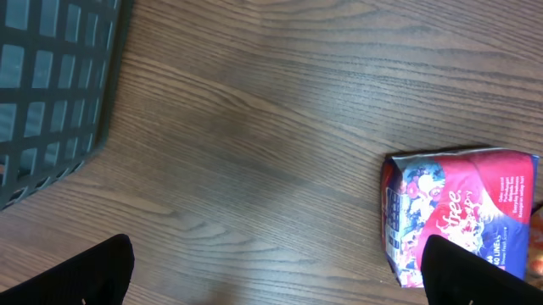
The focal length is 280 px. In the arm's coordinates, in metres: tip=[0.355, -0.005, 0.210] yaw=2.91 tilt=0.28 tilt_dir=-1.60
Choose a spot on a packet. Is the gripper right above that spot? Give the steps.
Packet: at (456, 194)
Going straight down, the gripper lands at: (282, 149)
Offset right in the image ≈ 0.160 m
Offset up in the image ≈ -0.028 m
Image right, in the arm's axes = (cos(yaw), sin(yaw)) = (cos(2.91), sin(2.91)) = (-0.973, 0.230)
Image up, in the arm's axes = (-sin(yaw), cos(yaw)) = (-0.230, -0.973)
Move = offset right * image right + offset up * image up = 0.160 * (-0.973, 0.230) + (-0.028) * (-0.230, -0.973) = (-0.149, 0.064) m
Goal = tip + move = (0.355, -0.005) + (-0.149, 0.064) = (0.206, 0.059) m
Length of the move = sqrt((-0.149)^2 + 0.064^2) = 0.162 m
Lined up (within 0.02 m)? 0.162 >= 0.02, so no
